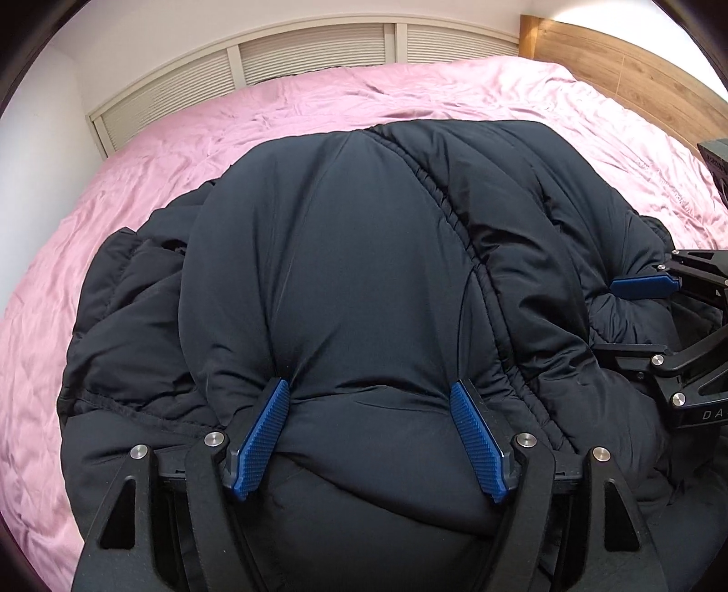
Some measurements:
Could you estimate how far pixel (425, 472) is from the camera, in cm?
7.7 centimeters
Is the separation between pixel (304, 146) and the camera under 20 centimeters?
yes
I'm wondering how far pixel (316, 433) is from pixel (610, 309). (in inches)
7.1 inches
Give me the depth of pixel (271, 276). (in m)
0.112 meters
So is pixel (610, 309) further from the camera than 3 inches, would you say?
yes
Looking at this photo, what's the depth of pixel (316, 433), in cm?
9.0 centimeters
